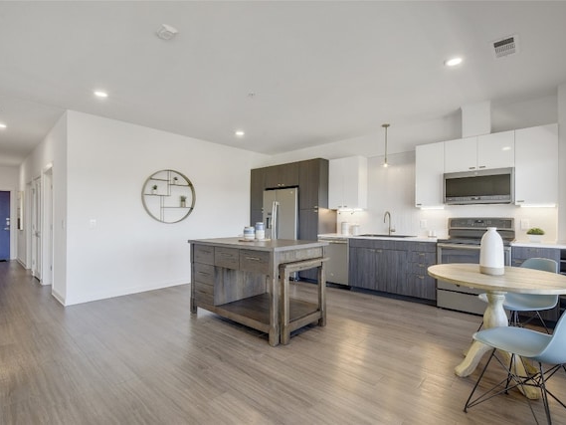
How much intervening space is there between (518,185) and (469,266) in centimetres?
176

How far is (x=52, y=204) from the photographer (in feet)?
16.1

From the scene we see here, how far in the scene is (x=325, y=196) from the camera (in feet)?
18.1

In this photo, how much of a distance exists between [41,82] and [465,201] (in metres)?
5.27

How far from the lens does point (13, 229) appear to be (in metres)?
8.21

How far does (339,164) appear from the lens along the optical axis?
5450 millimetres

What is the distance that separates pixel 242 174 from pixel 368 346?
4.54 meters

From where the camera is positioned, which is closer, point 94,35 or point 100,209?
point 94,35

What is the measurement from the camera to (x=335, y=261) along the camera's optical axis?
5057 mm

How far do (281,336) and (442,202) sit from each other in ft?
9.70

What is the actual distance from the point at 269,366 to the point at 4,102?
4.52 m

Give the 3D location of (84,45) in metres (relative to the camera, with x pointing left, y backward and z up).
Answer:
(1.71, -2.51, 1.43)

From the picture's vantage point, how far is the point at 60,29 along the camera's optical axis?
7.57ft

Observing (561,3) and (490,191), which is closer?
(561,3)

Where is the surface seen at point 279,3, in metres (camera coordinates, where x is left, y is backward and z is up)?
(0.03, -2.07, 1.46)

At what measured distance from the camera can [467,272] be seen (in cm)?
233

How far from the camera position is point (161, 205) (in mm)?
5002

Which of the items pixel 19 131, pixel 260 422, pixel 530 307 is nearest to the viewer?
pixel 260 422

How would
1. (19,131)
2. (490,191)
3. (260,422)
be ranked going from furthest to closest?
1. (19,131)
2. (490,191)
3. (260,422)

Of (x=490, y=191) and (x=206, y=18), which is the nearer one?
(x=206, y=18)

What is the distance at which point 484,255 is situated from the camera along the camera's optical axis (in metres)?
2.30

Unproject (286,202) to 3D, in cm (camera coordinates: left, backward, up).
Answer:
(-7, -580, 20)

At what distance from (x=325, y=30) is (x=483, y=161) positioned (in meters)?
2.79
